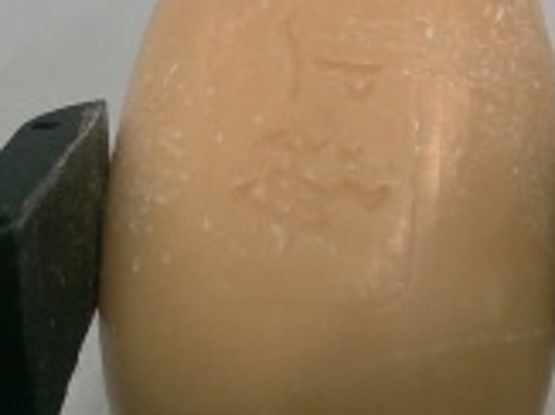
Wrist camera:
Q1. How far does the camera sit from pixel (478, 158) in millimetres? Use a full sentence.
A1. The estimated depth of pixel (478, 158) from the camera is 84 mm.

Q2. In the actual world, pixel (519, 110) is how far from pixel (366, 260) in millimetres? Tell me briefly.
A2. The straight-line distance between pixel (519, 110) and pixel (366, 260) is 27 mm.

Q3. Please report the distance between the lens and pixel (451, 287). In millimetres, please. Tell me briefly.
A3. The camera depth at pixel (451, 287) is 80 mm.

Q4. Estimate the true distance between pixel (478, 158) and pixel (35, 345). In millimetres, please. Use a full sentence.
A4. The actual distance between pixel (478, 158) and pixel (35, 345) is close to 52 mm.

